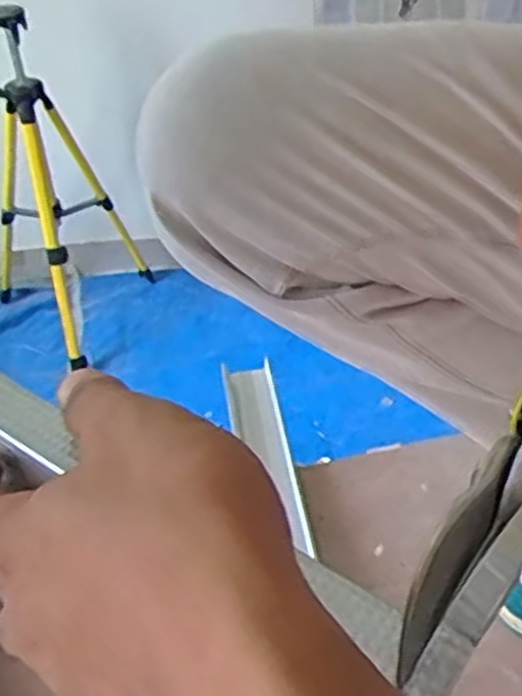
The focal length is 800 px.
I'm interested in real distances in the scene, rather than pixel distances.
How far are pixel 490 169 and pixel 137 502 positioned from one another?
0.787ft

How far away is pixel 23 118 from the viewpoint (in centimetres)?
158.0

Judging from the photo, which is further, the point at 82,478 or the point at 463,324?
the point at 463,324

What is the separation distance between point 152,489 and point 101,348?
69.74 inches

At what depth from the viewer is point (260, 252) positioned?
0.37 m

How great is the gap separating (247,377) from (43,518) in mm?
636

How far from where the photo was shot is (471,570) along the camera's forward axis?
19.4 centimetres

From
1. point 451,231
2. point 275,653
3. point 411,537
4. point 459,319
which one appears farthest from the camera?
point 411,537

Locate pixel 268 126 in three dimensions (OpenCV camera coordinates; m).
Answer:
(0.003, -0.099, 0.350)

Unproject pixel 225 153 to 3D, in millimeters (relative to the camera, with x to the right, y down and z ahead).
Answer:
(-16, -88, 353)

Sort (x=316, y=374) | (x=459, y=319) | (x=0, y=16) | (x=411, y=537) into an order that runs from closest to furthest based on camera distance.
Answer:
(x=459, y=319) < (x=411, y=537) < (x=0, y=16) < (x=316, y=374)

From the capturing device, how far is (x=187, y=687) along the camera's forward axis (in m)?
0.16

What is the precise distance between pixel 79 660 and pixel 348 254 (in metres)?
0.22

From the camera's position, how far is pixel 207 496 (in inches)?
7.04

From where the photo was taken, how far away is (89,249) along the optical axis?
2.00 meters

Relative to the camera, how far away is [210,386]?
183.8 centimetres

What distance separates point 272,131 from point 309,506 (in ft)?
1.36

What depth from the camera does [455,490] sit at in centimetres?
70.7

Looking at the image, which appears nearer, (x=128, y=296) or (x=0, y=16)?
(x=0, y=16)

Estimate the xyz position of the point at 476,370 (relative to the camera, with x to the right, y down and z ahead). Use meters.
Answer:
(0.111, 0.011, 0.412)

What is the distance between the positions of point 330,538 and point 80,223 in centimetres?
139.5

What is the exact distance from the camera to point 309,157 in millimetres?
348

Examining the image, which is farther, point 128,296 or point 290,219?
point 128,296
